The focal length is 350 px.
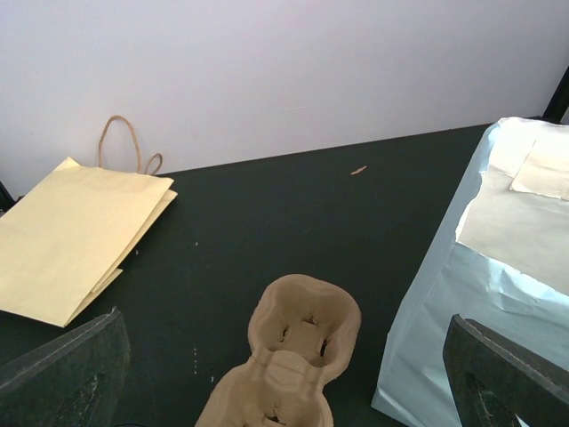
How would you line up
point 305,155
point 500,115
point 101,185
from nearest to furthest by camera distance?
point 101,185, point 305,155, point 500,115

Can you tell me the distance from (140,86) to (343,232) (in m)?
0.401

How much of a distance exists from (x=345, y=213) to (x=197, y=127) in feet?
1.011

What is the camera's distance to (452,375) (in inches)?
3.58

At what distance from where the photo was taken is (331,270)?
47.1cm

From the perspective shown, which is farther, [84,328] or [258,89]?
[258,89]

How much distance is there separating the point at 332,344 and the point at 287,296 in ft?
0.228

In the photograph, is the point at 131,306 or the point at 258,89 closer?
the point at 131,306

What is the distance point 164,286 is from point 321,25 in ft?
1.571

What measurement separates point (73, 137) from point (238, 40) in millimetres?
322

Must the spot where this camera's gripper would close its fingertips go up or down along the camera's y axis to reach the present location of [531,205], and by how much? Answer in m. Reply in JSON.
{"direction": "up", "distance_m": 0.041}

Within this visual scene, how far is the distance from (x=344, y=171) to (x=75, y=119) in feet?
1.535

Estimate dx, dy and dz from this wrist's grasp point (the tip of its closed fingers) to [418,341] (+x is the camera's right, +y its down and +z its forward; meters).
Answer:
(0.083, 0.046, 0.122)

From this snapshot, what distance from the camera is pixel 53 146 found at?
1.916ft

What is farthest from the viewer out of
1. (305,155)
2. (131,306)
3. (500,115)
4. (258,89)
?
(500,115)

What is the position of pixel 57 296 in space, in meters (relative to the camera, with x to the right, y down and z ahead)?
(-0.274, 0.096, 0.412)

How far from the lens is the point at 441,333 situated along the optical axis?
195 mm

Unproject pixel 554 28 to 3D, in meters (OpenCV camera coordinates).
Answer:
(0.541, -0.378, 0.695)

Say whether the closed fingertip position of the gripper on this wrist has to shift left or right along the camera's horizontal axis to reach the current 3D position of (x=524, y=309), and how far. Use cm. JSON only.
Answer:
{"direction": "right", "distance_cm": 9.9}

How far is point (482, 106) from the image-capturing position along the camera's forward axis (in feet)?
2.542

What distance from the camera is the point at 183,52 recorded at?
1.786ft

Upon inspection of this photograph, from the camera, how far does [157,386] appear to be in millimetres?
359

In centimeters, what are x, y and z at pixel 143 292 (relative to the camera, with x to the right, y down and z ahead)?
(-18.4, 9.8, 44.8)

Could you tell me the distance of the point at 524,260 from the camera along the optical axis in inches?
11.31

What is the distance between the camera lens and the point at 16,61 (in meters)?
0.495

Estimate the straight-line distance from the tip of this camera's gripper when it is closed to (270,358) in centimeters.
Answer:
25.0

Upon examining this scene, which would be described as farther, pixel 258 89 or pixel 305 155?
pixel 305 155
